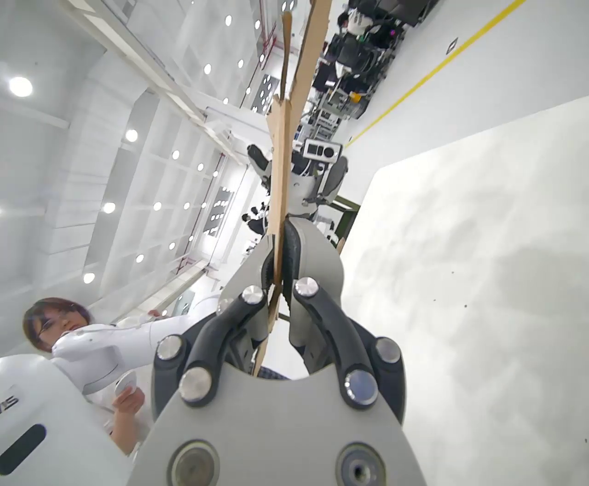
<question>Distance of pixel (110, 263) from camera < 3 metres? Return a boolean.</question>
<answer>False</answer>
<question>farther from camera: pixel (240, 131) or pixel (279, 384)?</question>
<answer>Pixel (240, 131)</answer>
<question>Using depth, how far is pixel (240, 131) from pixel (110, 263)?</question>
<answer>About 3.83 metres</answer>
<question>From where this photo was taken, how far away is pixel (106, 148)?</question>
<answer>About 3.53 metres</answer>
